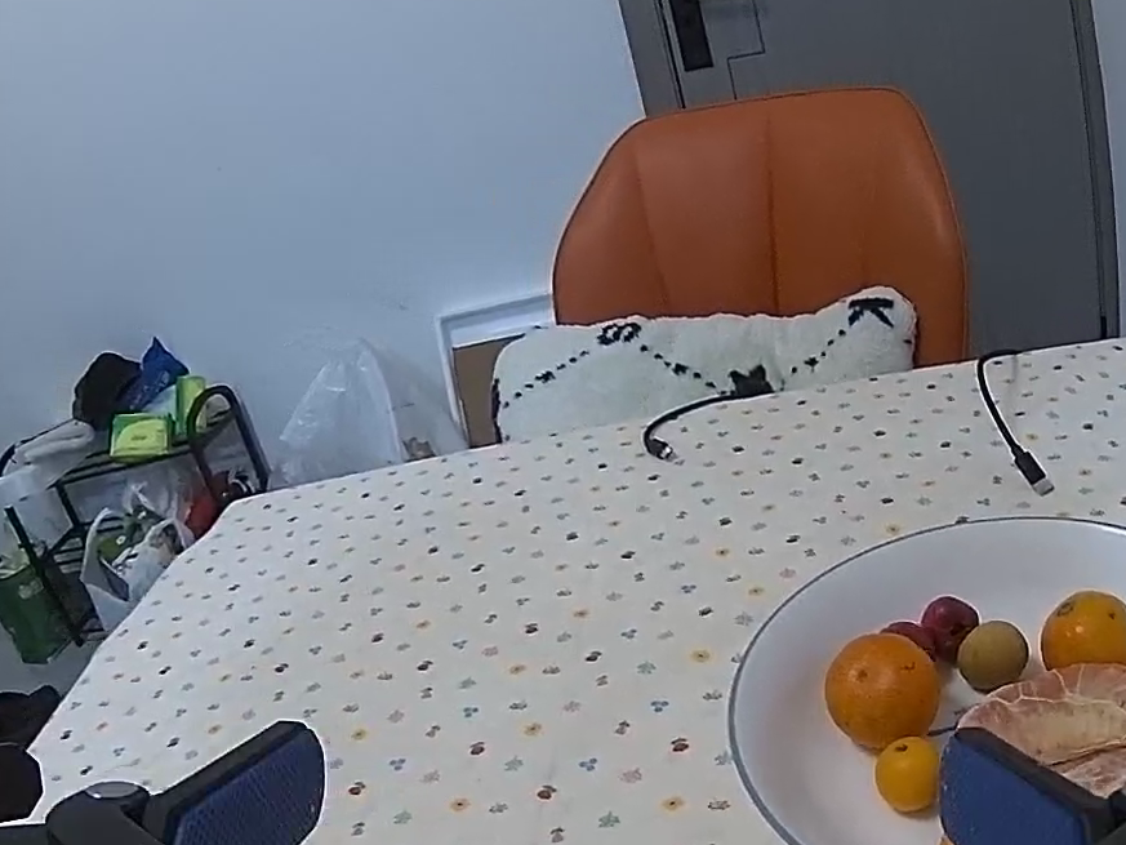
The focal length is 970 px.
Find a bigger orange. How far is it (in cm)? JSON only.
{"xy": [881, 689], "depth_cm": 33.0}
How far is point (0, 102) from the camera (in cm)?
171.5
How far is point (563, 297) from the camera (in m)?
1.09
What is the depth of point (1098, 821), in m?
0.09
